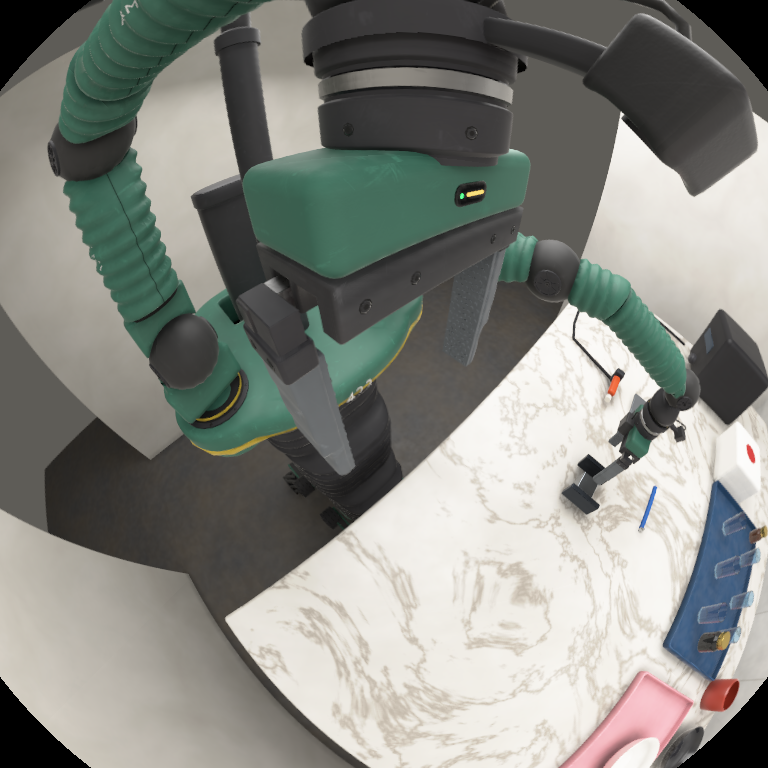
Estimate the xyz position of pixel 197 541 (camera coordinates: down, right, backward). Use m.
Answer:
(0.873, -1.033, -1.216)

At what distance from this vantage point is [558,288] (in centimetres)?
32.8

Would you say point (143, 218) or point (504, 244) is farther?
point (143, 218)

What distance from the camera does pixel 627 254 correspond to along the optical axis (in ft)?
4.13

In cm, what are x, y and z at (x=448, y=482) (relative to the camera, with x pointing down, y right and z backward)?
(21.8, 14.3, -60.8)

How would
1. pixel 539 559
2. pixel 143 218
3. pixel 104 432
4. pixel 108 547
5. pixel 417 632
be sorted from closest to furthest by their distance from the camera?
pixel 143 218 < pixel 417 632 < pixel 539 559 < pixel 108 547 < pixel 104 432

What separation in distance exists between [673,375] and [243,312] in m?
0.52

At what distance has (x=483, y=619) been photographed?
417 millimetres

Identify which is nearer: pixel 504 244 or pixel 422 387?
pixel 504 244

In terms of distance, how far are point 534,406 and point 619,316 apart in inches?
18.05

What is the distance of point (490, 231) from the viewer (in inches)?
3.98

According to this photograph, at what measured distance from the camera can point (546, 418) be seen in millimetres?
695

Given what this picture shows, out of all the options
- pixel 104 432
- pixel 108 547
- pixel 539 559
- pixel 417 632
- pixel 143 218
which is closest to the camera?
pixel 143 218

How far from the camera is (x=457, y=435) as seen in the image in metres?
0.68

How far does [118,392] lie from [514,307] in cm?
296.9

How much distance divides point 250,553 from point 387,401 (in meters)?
1.18

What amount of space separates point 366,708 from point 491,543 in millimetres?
441

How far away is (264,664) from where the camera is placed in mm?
354

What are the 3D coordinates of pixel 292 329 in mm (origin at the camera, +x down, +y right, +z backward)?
(-15, -25, -77)

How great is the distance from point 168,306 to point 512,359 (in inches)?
81.04

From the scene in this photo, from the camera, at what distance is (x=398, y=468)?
936 millimetres

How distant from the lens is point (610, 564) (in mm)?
438

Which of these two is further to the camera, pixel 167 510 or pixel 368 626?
pixel 167 510
